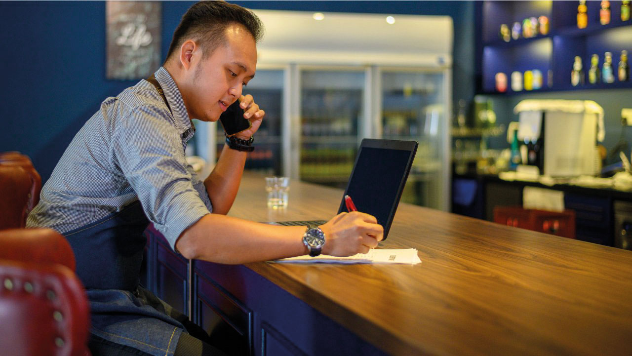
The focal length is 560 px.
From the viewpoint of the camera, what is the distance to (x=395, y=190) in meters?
1.45

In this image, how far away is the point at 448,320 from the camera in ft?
2.72

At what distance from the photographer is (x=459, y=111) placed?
19.2ft

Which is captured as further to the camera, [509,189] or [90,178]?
[509,189]

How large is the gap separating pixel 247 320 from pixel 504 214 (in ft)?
5.46

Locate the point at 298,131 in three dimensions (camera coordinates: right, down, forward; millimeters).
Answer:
(-167, -447, 5316)

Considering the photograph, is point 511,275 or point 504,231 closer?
point 511,275

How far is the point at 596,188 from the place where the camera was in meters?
3.88

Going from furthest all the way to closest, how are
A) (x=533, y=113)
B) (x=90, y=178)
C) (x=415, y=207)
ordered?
(x=533, y=113), (x=415, y=207), (x=90, y=178)

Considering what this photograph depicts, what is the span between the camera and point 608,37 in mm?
4773

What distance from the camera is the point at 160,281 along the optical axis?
8.22 ft

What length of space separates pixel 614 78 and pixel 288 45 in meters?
2.84

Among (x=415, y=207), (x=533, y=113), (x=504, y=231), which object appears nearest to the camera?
(x=504, y=231)

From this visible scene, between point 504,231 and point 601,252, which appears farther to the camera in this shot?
point 504,231

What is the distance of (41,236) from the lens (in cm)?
69

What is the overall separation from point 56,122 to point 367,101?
9.46 feet

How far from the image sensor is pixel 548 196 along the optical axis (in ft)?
14.2

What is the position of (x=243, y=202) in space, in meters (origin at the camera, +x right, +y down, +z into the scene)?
(-0.31, 0.10, 2.42)

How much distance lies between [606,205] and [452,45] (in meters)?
2.64

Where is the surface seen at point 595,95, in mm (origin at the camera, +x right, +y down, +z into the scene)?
(2459, -730, 4914)

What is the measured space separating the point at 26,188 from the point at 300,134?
154 inches

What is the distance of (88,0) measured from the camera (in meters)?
4.97

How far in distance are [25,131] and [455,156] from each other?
162 inches
